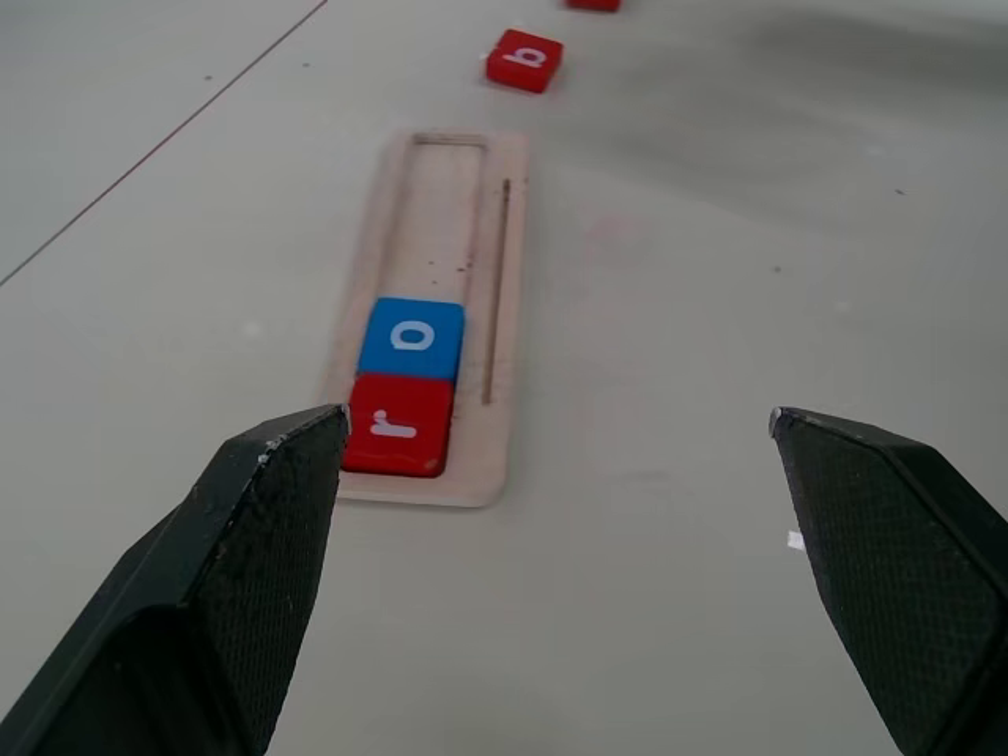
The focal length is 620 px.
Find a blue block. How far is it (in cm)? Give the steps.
Location: (415, 334)
Edge pixels: (365, 334), (461, 342)
Apparent span = √((461 − 365)² + (342 − 334)²) = 96 px
Real span ≈ 3.0 cm
Depth = focal length × real span ÷ apparent span = 620 × 3.0 ÷ 96 = 19.4 cm
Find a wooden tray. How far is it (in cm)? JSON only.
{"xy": [443, 235], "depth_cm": 22.5}
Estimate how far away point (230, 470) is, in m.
0.069
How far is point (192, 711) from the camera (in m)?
0.059
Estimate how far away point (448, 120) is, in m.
0.261
